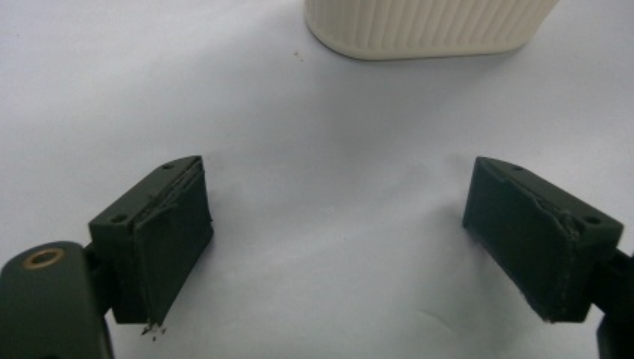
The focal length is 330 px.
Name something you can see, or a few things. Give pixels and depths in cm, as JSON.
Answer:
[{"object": "beige ribbed container", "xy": [426, 26], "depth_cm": 11.8}]

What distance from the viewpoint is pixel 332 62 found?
0.429ft

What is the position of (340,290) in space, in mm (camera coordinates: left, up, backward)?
(-7, -32, -95)

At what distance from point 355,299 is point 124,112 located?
0.344 feet

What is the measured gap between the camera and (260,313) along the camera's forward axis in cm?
9.2

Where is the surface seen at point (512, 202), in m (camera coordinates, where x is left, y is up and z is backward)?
(-0.045, -0.005, -0.074)

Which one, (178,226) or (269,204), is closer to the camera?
(178,226)

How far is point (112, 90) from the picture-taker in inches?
4.88

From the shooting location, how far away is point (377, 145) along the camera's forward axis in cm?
11.5

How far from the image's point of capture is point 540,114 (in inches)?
4.75

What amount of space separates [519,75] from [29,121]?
7.37 inches

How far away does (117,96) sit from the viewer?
0.402 ft

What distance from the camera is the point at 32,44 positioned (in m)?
0.13

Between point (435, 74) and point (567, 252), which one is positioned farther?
point (435, 74)

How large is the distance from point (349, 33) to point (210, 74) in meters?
0.06

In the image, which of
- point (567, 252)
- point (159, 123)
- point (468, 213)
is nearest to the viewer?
point (567, 252)

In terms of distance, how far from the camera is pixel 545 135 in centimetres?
11.7

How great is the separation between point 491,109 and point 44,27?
0.610 ft
